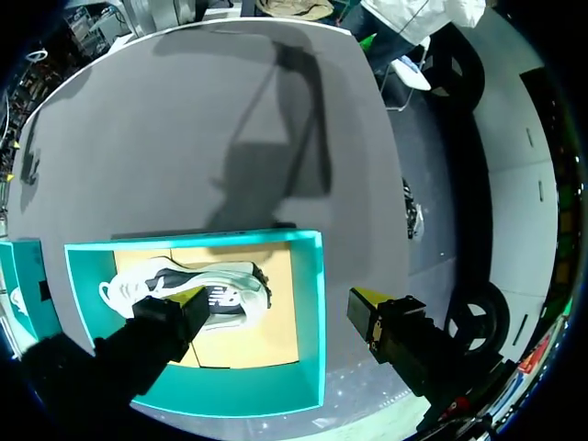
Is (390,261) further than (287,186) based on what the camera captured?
Yes

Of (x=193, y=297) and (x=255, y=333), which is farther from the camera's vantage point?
(x=255, y=333)

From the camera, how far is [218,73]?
1.050 ft

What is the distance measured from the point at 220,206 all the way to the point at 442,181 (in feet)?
6.56

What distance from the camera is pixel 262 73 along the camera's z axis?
339mm

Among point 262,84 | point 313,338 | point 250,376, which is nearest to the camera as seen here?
point 313,338

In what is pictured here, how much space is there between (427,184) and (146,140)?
1.87 metres

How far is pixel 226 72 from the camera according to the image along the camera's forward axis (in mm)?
324

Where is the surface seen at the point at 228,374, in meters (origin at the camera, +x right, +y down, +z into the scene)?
(-0.119, 0.309, 0.285)

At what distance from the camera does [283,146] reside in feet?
1.13

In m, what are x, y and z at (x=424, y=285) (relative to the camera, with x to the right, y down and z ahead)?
(1.225, 0.586, 1.362)

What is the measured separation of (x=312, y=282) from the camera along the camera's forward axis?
224 millimetres

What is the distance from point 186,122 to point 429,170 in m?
1.86

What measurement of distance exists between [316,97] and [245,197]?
0.872 feet

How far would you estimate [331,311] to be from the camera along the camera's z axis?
14.00 inches

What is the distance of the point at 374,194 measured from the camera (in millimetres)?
380

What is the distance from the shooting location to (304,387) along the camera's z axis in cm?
25.1
